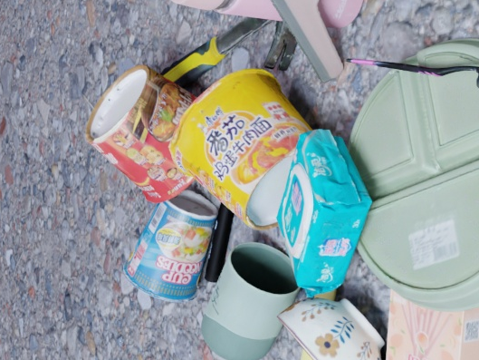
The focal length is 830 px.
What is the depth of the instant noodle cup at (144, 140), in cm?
95.8
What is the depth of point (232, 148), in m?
0.776
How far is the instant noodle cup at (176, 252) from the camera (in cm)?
99.2
